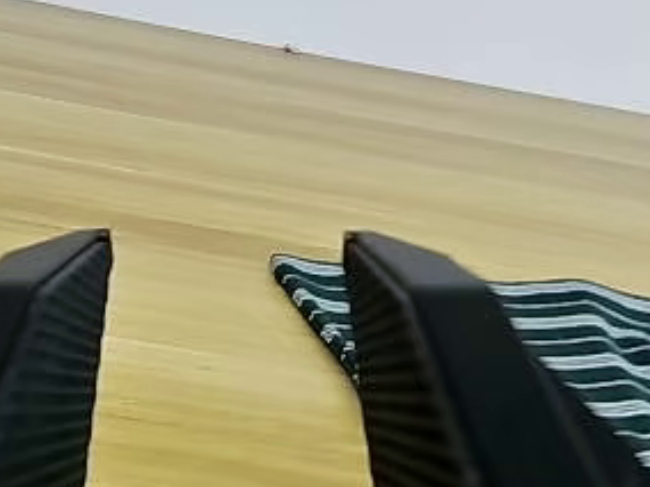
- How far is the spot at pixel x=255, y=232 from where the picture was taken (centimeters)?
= 42.4
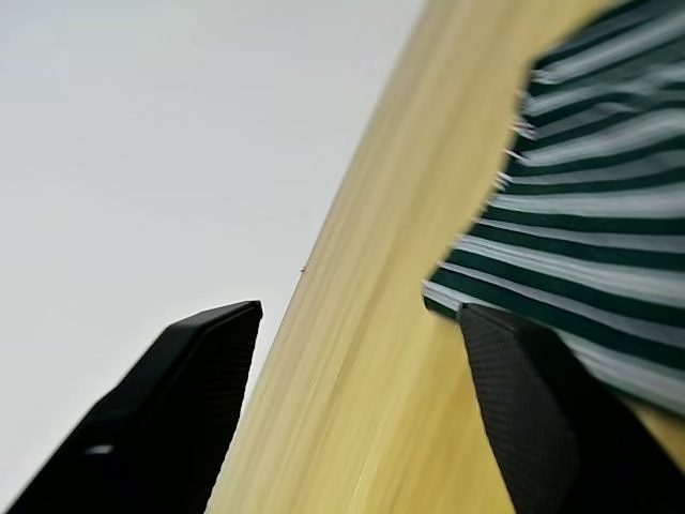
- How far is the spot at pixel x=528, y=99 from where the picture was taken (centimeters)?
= 25.1
